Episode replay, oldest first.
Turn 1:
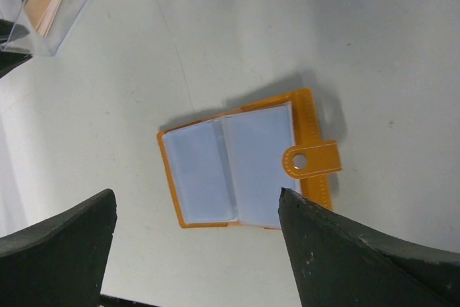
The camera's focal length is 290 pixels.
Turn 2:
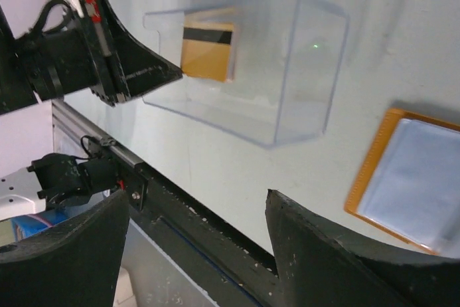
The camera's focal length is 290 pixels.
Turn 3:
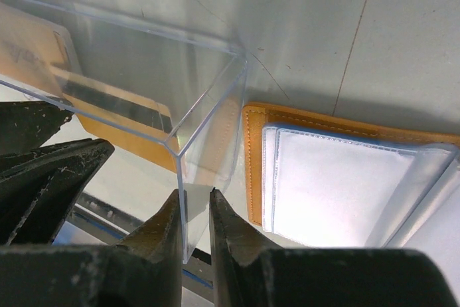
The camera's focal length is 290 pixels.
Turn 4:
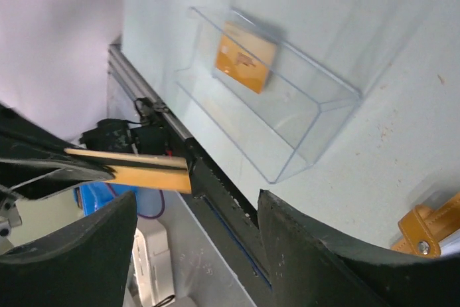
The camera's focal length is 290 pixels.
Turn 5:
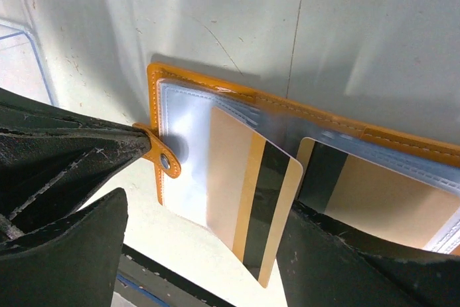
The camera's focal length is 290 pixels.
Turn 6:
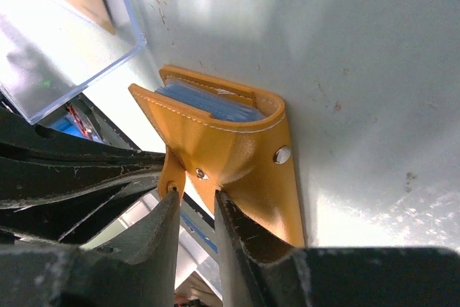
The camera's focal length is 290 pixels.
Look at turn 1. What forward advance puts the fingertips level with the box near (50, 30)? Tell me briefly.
Approximately 285 mm.
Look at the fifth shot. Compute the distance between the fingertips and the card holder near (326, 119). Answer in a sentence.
The fingertips are 71 mm from the card holder near (326, 119).
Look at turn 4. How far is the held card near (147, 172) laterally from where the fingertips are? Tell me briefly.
Roughly 37 mm left.
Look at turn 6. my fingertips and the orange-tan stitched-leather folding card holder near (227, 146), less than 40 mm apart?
No
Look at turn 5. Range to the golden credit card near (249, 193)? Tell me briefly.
Somewhere near 134 mm.
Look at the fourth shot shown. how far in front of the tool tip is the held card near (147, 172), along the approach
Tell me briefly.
Approx. 44 mm.
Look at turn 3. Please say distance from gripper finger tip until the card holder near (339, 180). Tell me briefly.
69 mm in a straight line.
